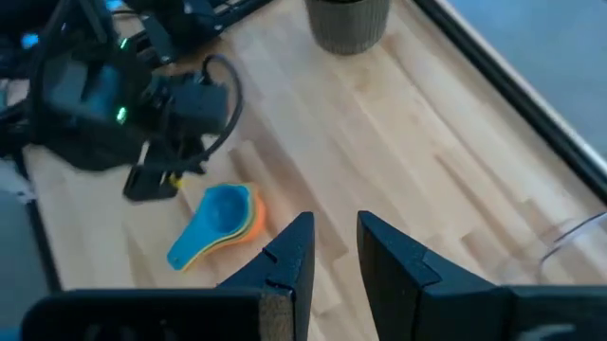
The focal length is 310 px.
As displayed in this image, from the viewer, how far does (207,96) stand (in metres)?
0.328

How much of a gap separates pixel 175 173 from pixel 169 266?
0.205m

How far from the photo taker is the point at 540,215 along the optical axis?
409 millimetres

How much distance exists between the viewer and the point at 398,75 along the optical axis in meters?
0.493

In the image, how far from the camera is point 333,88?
0.501 m

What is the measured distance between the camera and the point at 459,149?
1.468 ft

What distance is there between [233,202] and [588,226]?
465 millimetres

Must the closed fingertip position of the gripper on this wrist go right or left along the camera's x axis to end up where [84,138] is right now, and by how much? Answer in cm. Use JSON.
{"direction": "left", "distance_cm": 17.6}

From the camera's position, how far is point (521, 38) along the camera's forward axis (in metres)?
1.411

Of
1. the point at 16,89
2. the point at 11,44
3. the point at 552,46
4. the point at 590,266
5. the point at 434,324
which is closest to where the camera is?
the point at 434,324

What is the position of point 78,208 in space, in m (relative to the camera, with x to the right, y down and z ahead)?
(-0.380, 0.062, 0.501)

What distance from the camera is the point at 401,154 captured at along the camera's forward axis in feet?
1.499

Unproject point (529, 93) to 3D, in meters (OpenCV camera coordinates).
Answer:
(0.322, -0.114, 0.444)

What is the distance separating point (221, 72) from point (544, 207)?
0.538m

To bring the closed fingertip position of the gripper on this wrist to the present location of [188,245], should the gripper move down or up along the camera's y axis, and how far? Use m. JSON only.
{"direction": "down", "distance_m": 0.078}

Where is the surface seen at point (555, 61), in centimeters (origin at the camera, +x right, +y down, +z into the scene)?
(110.1, -49.4, 135.9)

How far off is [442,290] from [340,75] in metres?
0.487

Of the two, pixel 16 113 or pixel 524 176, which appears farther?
pixel 16 113

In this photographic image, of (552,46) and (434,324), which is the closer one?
(434,324)

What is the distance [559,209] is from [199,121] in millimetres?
470

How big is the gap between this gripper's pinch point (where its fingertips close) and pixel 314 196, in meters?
0.348

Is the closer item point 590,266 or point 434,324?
point 434,324

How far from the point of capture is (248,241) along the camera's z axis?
1.464 feet

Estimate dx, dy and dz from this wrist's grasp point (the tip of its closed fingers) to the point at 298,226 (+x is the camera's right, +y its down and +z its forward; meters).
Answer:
(-0.014, -0.002, -0.018)

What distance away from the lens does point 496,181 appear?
428 millimetres

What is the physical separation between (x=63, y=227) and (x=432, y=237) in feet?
1.888

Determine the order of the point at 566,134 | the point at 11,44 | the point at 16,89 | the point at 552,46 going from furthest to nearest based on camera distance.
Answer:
1. the point at 552,46
2. the point at 16,89
3. the point at 566,134
4. the point at 11,44
